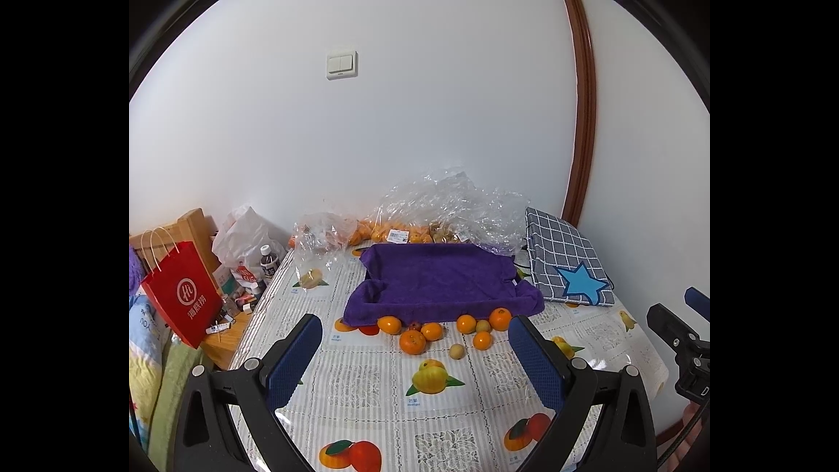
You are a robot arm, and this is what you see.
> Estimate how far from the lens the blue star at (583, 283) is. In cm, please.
about 44 centimetres
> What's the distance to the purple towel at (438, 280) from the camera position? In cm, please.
about 49 centimetres
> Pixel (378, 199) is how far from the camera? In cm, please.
about 67 centimetres
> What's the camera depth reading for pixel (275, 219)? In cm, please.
about 67 centimetres
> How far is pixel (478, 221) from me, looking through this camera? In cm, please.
about 59 centimetres
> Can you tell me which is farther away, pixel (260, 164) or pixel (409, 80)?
pixel (260, 164)
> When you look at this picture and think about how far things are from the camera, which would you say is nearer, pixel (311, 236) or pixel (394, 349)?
pixel (394, 349)
